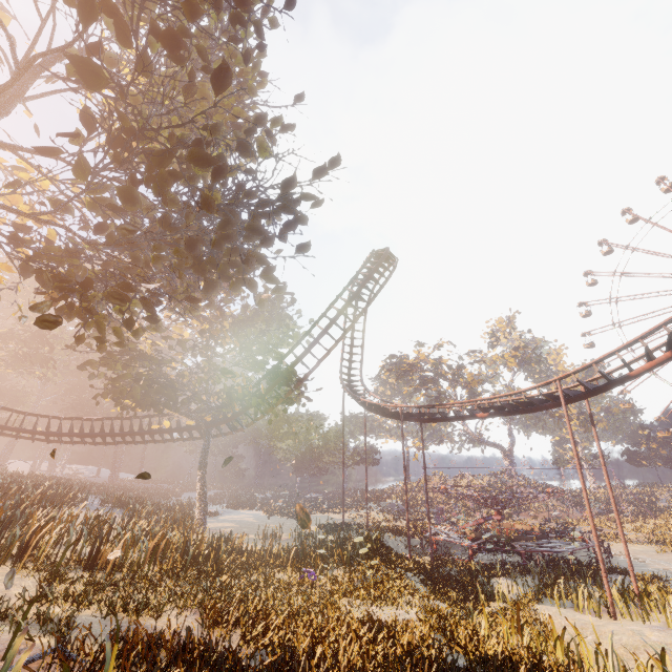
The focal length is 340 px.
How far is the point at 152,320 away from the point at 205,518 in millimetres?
19928

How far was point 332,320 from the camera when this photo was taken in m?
23.2

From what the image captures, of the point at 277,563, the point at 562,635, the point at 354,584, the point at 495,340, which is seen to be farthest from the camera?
the point at 495,340

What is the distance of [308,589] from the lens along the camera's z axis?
12023 mm

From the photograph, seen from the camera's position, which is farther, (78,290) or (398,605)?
(398,605)

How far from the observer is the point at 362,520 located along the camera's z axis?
118 ft

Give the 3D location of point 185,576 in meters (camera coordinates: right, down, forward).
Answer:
(-4.67, 7.46, 10.41)

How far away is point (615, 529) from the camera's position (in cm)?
3522

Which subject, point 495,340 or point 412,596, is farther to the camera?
point 495,340

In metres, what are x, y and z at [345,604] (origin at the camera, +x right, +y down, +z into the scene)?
(0.33, 8.90, 11.15)

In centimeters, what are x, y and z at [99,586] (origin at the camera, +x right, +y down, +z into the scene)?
(-564, 596, 800)

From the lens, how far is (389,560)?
16.9 metres

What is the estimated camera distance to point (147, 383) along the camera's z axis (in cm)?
1942

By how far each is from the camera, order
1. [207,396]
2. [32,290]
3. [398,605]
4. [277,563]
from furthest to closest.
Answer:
1. [32,290]
2. [207,396]
3. [277,563]
4. [398,605]

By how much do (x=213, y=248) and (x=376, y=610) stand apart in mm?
11752

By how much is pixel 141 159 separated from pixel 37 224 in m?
5.55

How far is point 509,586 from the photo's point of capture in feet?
57.4

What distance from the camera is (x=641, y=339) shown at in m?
14.2

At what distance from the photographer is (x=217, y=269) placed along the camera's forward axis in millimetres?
7625

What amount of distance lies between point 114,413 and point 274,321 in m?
45.5

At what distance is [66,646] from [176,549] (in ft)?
34.8

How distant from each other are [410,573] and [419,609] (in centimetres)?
595

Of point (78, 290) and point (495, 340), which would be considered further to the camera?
point (495, 340)
